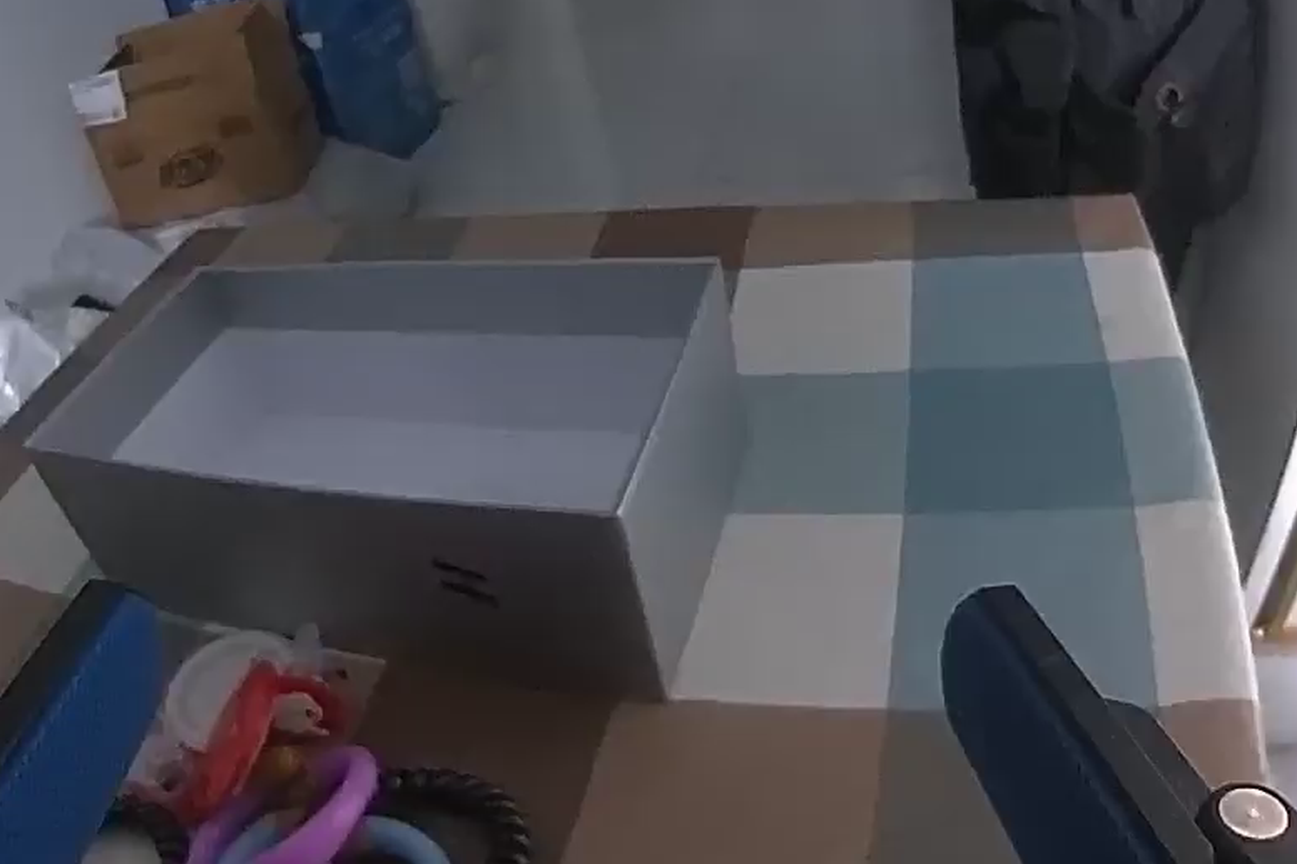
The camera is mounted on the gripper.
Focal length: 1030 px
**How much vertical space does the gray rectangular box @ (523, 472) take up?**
61 mm

